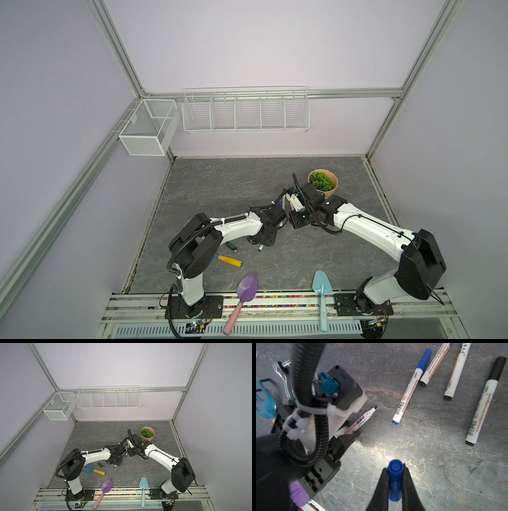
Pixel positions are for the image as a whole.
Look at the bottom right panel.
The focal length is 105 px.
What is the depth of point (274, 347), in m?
0.274
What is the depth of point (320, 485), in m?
0.129
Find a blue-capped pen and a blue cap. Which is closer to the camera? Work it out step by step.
Blue-capped pen: at (410, 391), depth ~ 18.7 cm
Blue cap: at (395, 480), depth ~ 8.2 cm
Depths: 8.2 < 18.7
Closer to the camera: blue cap
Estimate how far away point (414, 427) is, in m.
0.200
